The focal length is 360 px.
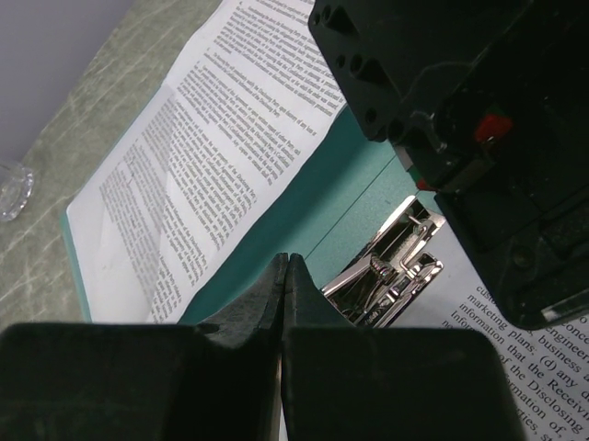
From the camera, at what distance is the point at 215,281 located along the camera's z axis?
19.8cm

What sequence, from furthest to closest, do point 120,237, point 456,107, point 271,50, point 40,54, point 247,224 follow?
point 40,54 > point 120,237 > point 271,50 > point 247,224 > point 456,107

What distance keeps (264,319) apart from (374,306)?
7.6cm

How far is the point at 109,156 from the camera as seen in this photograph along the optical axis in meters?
0.320

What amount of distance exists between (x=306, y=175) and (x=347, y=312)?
0.246 ft

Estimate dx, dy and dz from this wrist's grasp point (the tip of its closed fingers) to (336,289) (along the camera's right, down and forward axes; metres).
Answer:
(0.021, 0.013, 0.010)

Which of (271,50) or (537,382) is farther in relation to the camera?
(271,50)

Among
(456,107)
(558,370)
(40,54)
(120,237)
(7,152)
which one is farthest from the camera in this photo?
(7,152)

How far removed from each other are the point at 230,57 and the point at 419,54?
0.237 m

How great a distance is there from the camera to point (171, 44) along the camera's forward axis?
1.078 ft

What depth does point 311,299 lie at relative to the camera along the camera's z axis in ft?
0.310

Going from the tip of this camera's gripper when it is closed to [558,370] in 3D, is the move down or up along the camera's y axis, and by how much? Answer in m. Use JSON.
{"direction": "down", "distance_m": 0.028}

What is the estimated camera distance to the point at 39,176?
0.393 metres

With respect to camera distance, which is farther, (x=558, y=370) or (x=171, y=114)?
(x=171, y=114)

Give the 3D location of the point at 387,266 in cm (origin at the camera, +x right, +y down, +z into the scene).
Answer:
(3.6, 2.0, 14.9)

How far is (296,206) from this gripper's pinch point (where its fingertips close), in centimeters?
4.5

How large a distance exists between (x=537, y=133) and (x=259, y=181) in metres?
0.160

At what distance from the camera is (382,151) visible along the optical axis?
17.1 centimetres

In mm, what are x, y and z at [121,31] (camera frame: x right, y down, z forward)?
(-206, -214, 409)

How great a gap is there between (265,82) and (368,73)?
0.171 metres

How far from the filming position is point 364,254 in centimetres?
15.8

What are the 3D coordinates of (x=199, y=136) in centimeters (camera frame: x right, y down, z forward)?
(-7.2, -5.8, 25.4)

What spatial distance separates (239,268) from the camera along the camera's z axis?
0.633 ft

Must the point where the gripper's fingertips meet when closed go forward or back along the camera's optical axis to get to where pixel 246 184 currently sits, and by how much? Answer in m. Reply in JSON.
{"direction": "forward", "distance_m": 0.064}

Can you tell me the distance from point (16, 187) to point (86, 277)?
0.203 meters

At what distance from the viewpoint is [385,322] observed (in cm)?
14.2

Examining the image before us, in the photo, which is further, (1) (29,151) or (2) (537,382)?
(1) (29,151)
